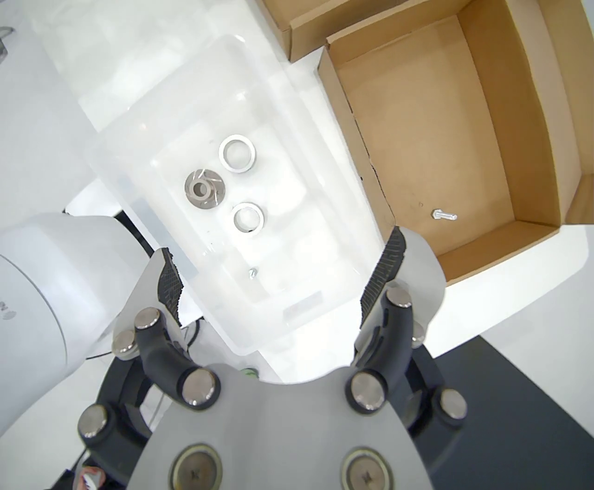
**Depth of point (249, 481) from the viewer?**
0.043 m

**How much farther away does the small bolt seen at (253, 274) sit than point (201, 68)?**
0.143 m

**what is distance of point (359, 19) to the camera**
0.250 m

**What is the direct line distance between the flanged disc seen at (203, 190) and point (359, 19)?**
0.293 m

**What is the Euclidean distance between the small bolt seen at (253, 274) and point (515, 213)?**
0.419 m

